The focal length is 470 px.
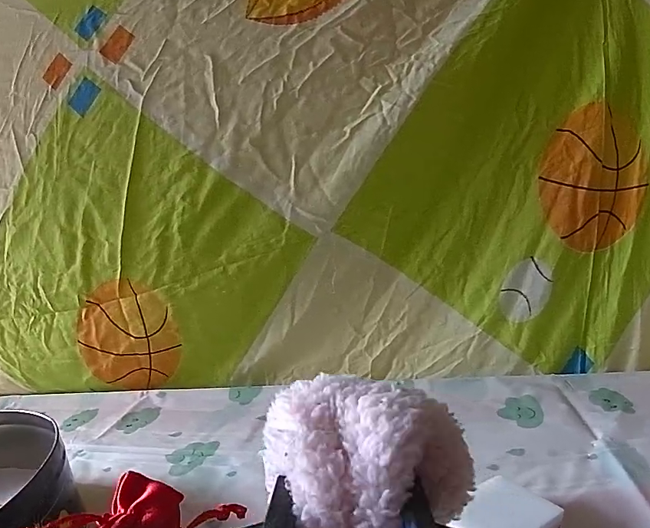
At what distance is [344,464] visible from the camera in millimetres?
103

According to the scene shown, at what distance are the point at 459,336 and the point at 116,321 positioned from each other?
395 millimetres

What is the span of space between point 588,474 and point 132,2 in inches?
25.62

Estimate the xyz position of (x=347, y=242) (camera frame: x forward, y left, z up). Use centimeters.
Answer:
(48.6, -2.3, 2.2)

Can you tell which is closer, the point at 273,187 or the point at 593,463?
the point at 593,463

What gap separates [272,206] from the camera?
479mm

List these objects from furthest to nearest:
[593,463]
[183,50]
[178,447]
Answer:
1. [183,50]
2. [178,447]
3. [593,463]

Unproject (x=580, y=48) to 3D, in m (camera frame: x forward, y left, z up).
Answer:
(0.423, -0.267, 0.252)

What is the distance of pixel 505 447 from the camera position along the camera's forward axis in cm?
32.9

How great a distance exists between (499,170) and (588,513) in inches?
13.41

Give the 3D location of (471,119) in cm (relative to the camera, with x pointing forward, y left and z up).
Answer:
(45.0, -14.5, 15.3)

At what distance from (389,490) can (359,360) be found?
0.43 m

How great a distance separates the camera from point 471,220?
1.554 feet

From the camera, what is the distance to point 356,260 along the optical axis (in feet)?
1.61

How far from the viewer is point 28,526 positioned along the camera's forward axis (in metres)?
0.20

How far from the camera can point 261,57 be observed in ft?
1.50

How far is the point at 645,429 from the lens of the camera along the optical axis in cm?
31.6

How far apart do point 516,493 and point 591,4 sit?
0.51 metres

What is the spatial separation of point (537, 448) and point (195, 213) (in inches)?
15.59

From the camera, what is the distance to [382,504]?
0.09 metres

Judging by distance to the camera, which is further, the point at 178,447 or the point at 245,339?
the point at 245,339

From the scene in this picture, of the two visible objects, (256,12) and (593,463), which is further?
(256,12)

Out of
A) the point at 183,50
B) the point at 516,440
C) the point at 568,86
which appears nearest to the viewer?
the point at 516,440
